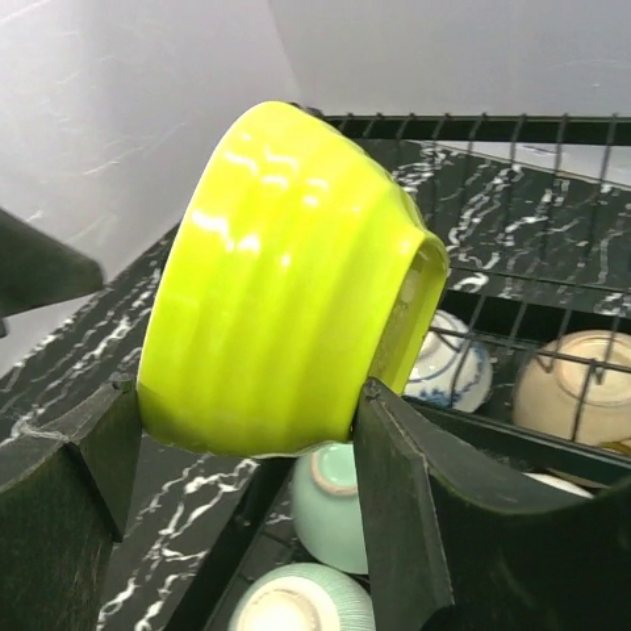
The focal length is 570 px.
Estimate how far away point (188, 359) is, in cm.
12.7
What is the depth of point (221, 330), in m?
0.124
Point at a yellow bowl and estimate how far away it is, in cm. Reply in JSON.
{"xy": [305, 279], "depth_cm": 12.3}
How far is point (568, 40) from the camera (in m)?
0.565
